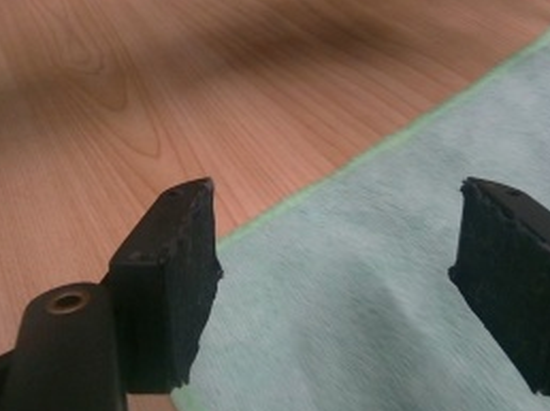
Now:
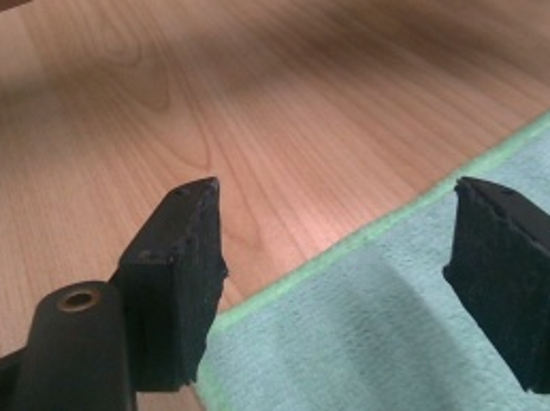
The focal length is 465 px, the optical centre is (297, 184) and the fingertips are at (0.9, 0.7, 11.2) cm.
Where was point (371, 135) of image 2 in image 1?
[301, 122]
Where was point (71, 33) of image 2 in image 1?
[40, 47]
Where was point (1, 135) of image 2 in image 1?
out of view
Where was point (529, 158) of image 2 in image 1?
[432, 134]
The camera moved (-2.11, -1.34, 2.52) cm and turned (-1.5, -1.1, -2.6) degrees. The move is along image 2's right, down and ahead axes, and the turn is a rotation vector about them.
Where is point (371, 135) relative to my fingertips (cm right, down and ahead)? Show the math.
Same point in image 1: (301, 122)
Lens distortion: small
Corrected for the turn = (301, 122) rotated by (1.5, 1.1, 2.6) degrees = (313, 110)
Disparity in x = 313 − 371 = -58 px
Pixels from centre = 313 − 297 = 16 px
Depth = (focal length × move right − pixels from centre × move ahead) / disparity = (465 × (-2.11) − 16 × 2.52) / (-58) = (-981.15 − 40.32) / (-58) = -1021.47 / (-58) = 17.6 cm
Right of the camera = (x − centre x) × depth / focal length = (371 − 297) × 17.6 / 465 = 2.8 cm
Down from the camera = (y − centre y) × depth / focal length = (135 − 184) × 17.6 / 465 = -1.9 cm
From the fingertips = (right, down, depth) − fingertips = (2.8, -1.9, 17.6) − (0.9, 0.7, 11.2) = (1.9, -2.6, 6.4) cm
Is that point where the fingertips would close? no
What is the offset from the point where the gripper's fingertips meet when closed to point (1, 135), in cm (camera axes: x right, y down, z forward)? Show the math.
Same point in image 1: out of view, so can't triangulate
Depth by eye ≈ 18.9 cm
Right of the camera ≈ -12.2 cm
Down from the camera ≈ -2.0 cm
From the fingertips = (right, down, depth) − fingertips = (-12.2, -2.0, 18.9) − (0.9, 0.7, 11.2) = (-13.1, -2.7, 7.7) cm
Is that point where the fingertips would close? no
